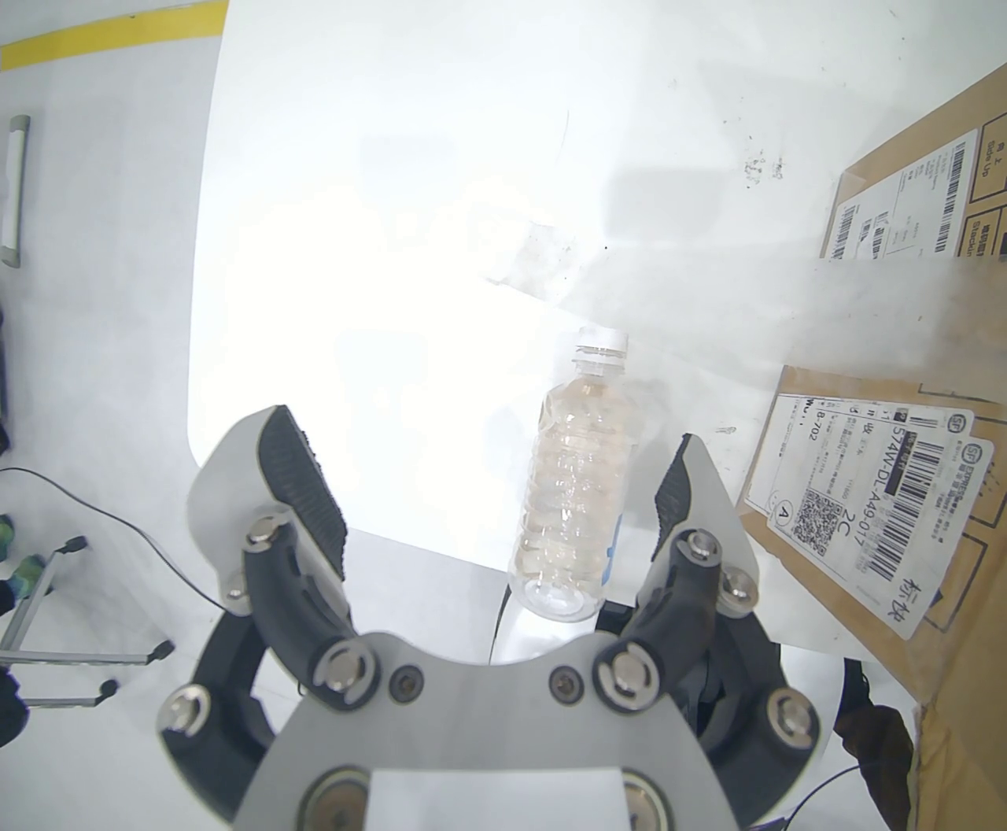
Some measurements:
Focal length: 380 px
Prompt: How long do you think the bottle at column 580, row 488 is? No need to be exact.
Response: 7 inches

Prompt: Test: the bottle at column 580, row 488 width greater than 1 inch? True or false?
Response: true

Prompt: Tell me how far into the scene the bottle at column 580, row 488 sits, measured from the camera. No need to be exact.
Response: 9 inches

